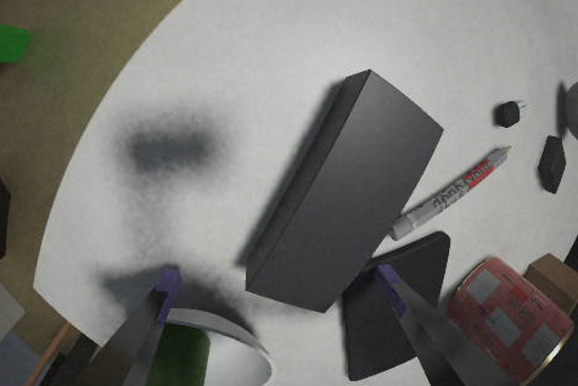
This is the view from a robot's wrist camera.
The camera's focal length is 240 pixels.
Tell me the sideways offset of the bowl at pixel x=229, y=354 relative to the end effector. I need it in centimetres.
3.4 centimetres to the left, approximately.
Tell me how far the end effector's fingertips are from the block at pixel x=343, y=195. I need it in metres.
Distance is 0.058 metres.
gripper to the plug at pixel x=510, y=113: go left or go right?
Should be right.
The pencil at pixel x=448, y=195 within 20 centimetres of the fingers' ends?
Yes.
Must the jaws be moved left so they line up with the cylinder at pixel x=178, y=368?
Yes.
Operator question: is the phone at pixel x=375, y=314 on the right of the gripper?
Yes.
